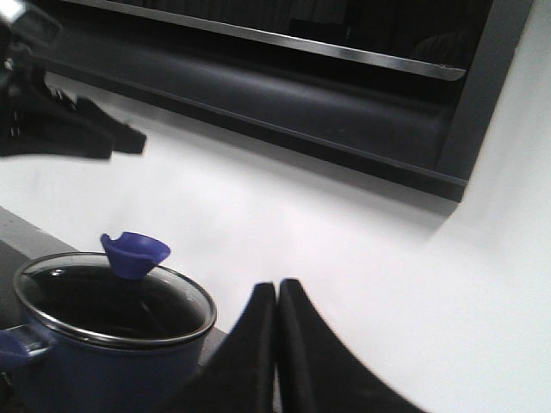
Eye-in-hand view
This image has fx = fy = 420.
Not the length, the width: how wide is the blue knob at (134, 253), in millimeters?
51 mm
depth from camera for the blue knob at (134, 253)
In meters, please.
0.386 m
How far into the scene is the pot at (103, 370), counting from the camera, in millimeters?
310 mm
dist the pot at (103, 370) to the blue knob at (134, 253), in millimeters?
107 mm
